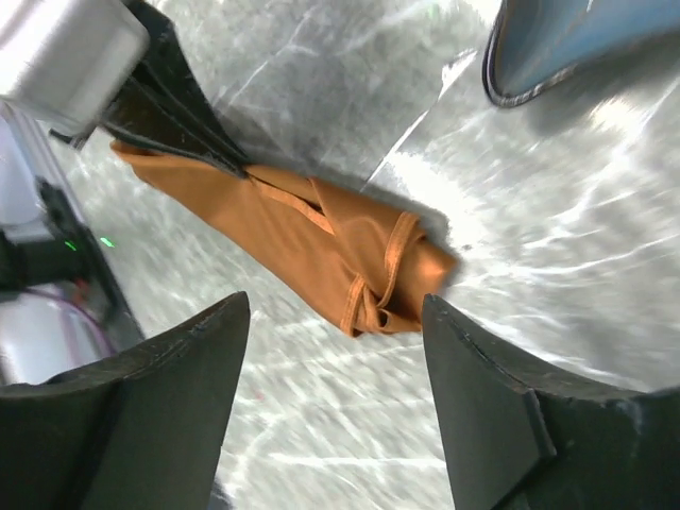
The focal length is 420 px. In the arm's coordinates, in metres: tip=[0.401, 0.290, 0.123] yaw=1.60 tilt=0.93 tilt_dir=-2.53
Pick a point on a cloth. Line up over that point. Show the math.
Cloth: pixel (355, 255)
Where the gripper would land: (448, 265)
Error right in the image ≈ -0.048 m
Error up in the image ≈ 0.004 m
Image right, in the arm's axes = (cos(yaw), sin(yaw)) = (cos(1.60), sin(1.60)) = (-0.029, 1.000)
Image up, in the arm's axes = (-sin(yaw), cos(yaw)) = (-1.000, -0.029)
Move = error right * image right + error up * image up = -0.048 * (-0.029, 1.000) + 0.004 * (-1.000, -0.029) = (-0.003, -0.048) m
New position = tip + move = (0.401, 0.290) + (-0.003, -0.048) = (0.398, 0.242) m
Distance to move = sqrt((-0.003)^2 + (-0.048)^2) = 0.048 m
Already lined up (within 0.02 m)? 0.048 >= 0.02, so no
